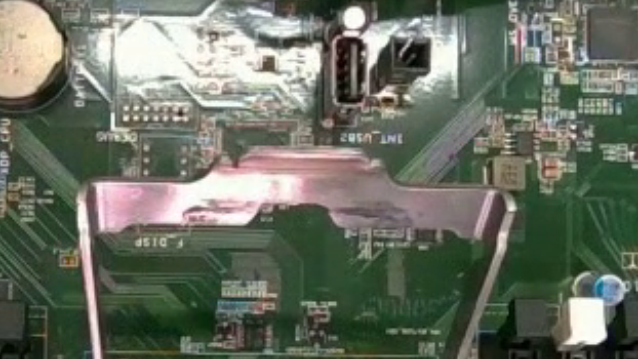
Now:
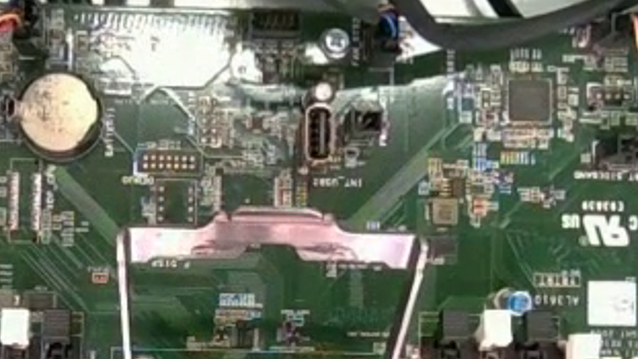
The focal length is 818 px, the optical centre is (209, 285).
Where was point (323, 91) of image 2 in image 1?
[354, 16]
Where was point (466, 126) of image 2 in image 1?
[533, 66]
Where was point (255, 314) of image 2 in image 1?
[267, 307]
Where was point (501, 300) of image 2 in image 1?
[582, 287]
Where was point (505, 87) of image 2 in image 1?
[582, 17]
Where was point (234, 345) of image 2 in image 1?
[241, 347]
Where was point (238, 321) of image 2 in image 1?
[246, 315]
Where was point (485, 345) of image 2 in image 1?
[569, 344]
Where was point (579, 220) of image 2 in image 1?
out of view
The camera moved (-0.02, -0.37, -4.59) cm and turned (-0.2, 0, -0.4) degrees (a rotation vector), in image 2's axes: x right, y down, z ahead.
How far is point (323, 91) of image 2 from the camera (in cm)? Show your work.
In image 1: (354, 16)
Lens distortion: small
With the camera's turn undone = (354, 16) rotated by (0.2, 0, 0.4) degrees = (356, 14)
Shift in y = 14 − 91 = -77 px
Pixels from centre = 14 − 285 = -271 px
Depth = (focal length × move down − pixels from centre × move ahead) ÷ shift = (818 × (-0.37) − (-271) × (-4.59)) ÷ (-77) = (-302.66 − 1243.89) ÷ (-77) = -1546.55 ÷ (-77) = 20.1 cm
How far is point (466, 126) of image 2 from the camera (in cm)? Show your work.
In image 1: (533, 66)
Lens distortion: small
With the camera's turn undone = (533, 66) rotated by (0.2, 0, 0.4) degrees = (535, 65)
Shift in x = 535 − 466 = 69 px
Pixels from centre = 535 − 209 = 326 px
Depth = (focal length × move right − pixels from centre × move ahead) ÷ shift = (818 × (-0.02) − 326 × (-4.59)) ÷ 69 = (-16.36 − (-1496.34)) ÷ 69 = 1479.98 ÷ 69 = 21.4 cm
